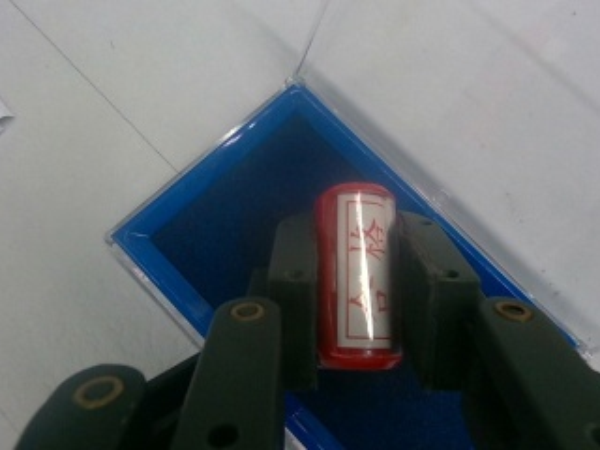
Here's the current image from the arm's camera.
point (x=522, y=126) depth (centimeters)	16.5
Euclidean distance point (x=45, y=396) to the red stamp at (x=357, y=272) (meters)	0.114
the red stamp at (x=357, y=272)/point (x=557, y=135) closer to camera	red stamp at (x=357, y=272)
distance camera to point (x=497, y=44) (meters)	0.174
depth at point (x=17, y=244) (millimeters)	145
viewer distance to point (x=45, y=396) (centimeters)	13.4
